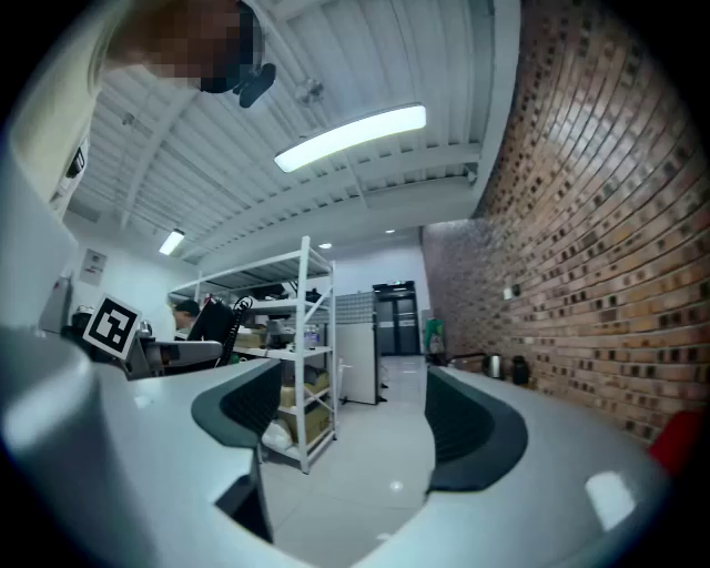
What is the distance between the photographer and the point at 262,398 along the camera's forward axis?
5.8 cm
